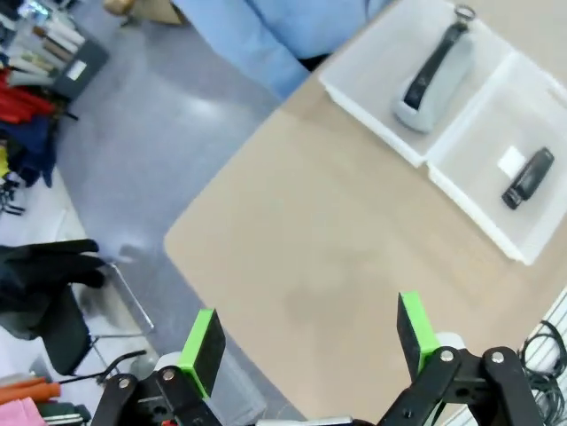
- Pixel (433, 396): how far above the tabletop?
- Its height is 16.5 inches.
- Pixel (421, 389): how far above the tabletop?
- It's 16.3 inches up.
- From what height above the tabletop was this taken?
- The camera is at 20.2 inches.
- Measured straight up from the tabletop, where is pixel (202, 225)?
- Its height is 0.0 inches.
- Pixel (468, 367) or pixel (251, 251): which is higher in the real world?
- It's pixel (468, 367).
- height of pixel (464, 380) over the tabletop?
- Its height is 16.0 inches.
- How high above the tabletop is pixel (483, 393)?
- Its height is 16.0 inches.
